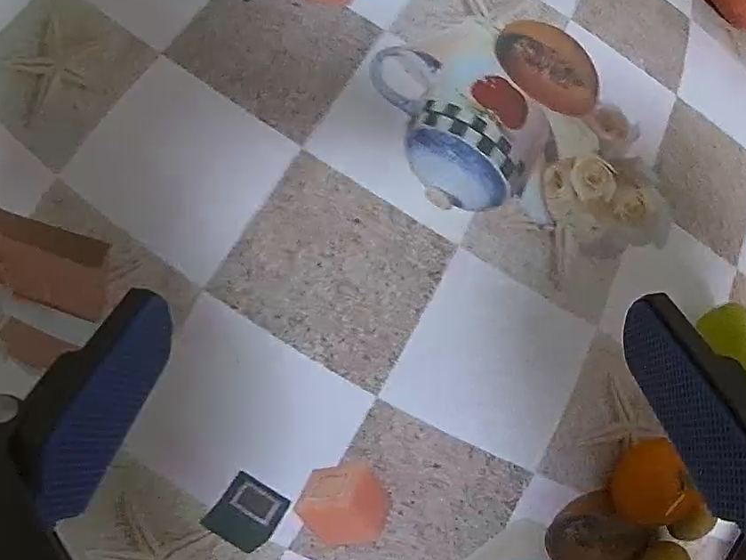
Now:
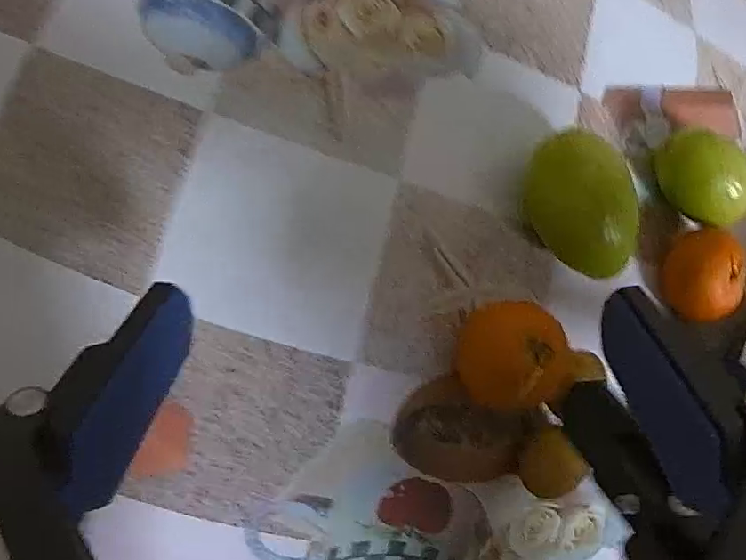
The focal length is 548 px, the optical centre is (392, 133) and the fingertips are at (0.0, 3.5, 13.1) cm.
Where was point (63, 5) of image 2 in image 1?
[333, 116]
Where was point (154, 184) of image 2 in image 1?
[402, 299]
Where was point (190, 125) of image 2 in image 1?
[441, 254]
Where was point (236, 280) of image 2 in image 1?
[456, 393]
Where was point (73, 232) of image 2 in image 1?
[320, 327]
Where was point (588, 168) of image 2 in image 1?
out of view
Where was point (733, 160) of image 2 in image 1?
out of view
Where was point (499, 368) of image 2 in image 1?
[651, 492]
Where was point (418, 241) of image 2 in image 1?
[601, 380]
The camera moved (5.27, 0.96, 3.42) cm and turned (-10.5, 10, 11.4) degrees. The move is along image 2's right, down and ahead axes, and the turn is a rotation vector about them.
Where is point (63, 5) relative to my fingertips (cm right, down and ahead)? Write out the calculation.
Match in image 1: (333, 116)
Lens distortion: too large to triangulate
Depth ≈ 16.1 cm
Right of the camera ≈ -11.4 cm
Down from the camera ≈ -4.4 cm
Offset = (right, down, depth) - fingertips = (-11.4, -4.4, 16.1) - (0.0, 3.5, 13.1) = (-11.4, -7.9, 3.0) cm
Between the fingers? no
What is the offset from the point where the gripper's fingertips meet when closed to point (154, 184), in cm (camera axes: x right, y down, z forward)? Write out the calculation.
Match in image 1: (402, 299)
Lens distortion: too large to triangulate
Depth ≈ 15.7 cm
Right of the camera ≈ -7.4 cm
Down from the camera ≈ 1.6 cm
Offset = (right, down, depth) - fingertips = (-7.4, 1.6, 15.7) - (0.0, 3.5, 13.1) = (-7.4, -1.9, 2.6) cm
Between the fingers? no
